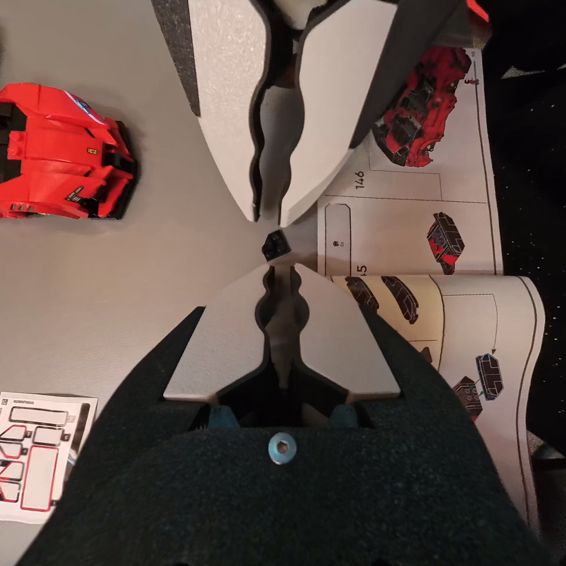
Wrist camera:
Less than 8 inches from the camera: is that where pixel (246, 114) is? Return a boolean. true
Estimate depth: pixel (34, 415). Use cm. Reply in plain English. The distance between the lens and pixel (34, 415) is 13.5 centimeters.
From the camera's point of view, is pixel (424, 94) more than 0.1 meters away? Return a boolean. true
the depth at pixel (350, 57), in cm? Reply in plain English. The estimated depth of pixel (350, 57) from the camera is 7.9 centimeters.
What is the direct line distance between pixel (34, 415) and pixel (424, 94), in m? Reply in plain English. Pixel (34, 415) and pixel (424, 94) are 0.323 meters apart.
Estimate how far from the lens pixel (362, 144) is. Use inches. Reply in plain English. In camera coordinates, pixel (362, 144) has a depth of 6.4 inches.
